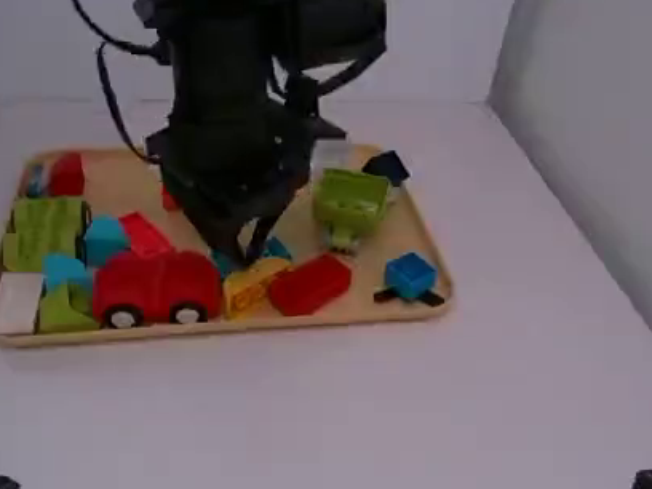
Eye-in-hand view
Would shoving the wooden tray at (122, 184) rightward bring it closer to the middle of the picture?
yes
Starting from the centre of the picture, which direction leads toward the red car, right or left?
left
Would the red car be right of centre in a horizontally flipped copy of this image?
yes
